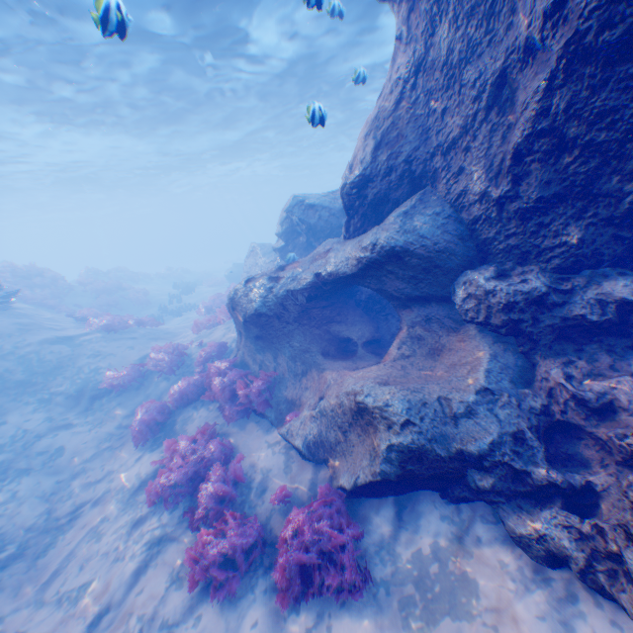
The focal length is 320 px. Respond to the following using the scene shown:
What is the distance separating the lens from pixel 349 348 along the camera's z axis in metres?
8.80

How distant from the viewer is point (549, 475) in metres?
4.15

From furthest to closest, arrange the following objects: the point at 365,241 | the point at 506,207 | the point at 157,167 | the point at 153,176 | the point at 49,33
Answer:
the point at 153,176, the point at 157,167, the point at 49,33, the point at 365,241, the point at 506,207

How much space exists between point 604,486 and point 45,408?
46.2 ft

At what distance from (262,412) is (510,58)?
8.42m

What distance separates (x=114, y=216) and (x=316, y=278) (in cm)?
8223

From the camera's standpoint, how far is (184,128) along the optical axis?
24766mm

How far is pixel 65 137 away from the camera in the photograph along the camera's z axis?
2314 centimetres

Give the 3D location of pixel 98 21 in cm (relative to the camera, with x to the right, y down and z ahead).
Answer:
(-310, -420, 450)

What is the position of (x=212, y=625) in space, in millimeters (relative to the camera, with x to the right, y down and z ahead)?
(-1612, 4776, 4891)

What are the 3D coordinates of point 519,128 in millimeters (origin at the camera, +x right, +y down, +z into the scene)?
(2842, -2635, 4426)

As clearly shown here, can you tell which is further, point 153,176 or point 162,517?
point 153,176

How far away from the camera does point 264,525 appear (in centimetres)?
598

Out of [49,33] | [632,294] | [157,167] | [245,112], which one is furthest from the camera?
[157,167]

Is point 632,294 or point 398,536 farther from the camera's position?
point 398,536

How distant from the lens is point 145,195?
51.8 metres

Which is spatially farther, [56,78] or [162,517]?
[56,78]

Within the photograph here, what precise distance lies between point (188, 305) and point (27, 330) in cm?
1229

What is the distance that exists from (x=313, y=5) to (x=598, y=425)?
25.6 ft

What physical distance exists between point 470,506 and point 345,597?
91.3 inches

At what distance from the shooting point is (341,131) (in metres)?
32.2

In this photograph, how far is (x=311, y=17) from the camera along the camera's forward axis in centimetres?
1394

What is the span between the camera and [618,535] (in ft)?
10.7
